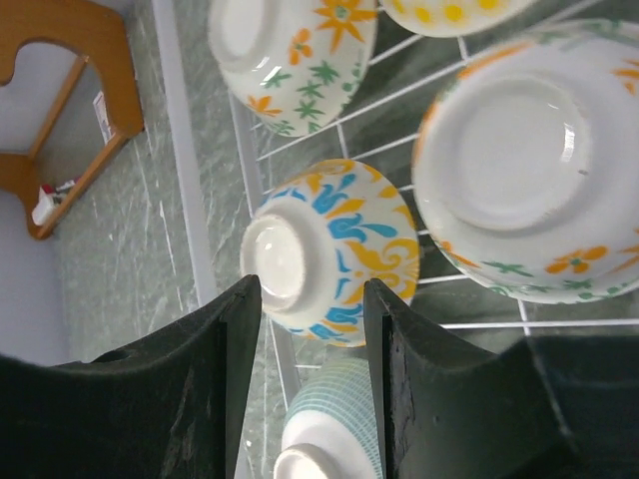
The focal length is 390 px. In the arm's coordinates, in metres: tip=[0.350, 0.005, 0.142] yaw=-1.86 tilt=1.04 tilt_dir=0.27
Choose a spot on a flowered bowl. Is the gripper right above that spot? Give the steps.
Flowered bowl: at (331, 230)
Going straight down, the gripper lands at: (421, 261)
Error right in the image ≈ -0.030 m
Error up in the image ≈ 0.017 m
Image right, in the arm's axes = (cos(yaw), sin(yaw)) = (cos(-1.86), sin(-1.86)) = (-0.285, -0.958)
Image up, in the arm's axes = (-sin(yaw), cos(yaw)) = (0.958, -0.285)
Move = error right * image right + error up * image up = -0.030 * (-0.285, -0.958) + 0.017 * (0.958, -0.285) = (0.025, 0.024) m
New position = tip + move = (0.350, 0.005) + (0.025, 0.024) = (0.375, 0.029) m
Length of the move = sqrt(0.025^2 + 0.024^2) = 0.035 m
Lined up (within 0.02 m)? 0.035 >= 0.02, so no
